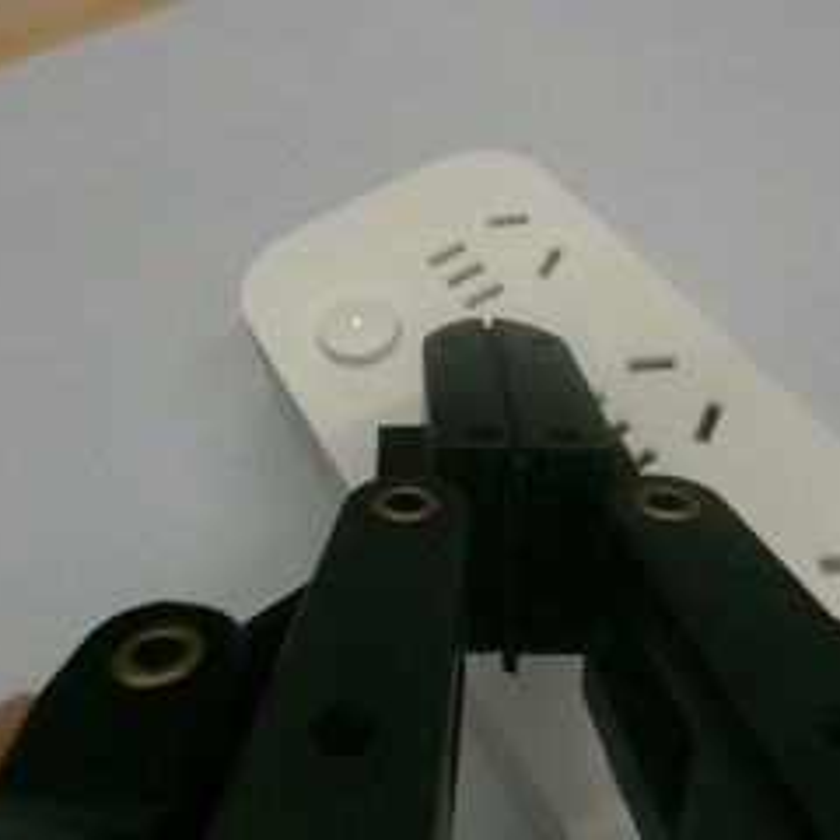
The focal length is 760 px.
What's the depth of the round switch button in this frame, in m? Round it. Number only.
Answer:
0.14
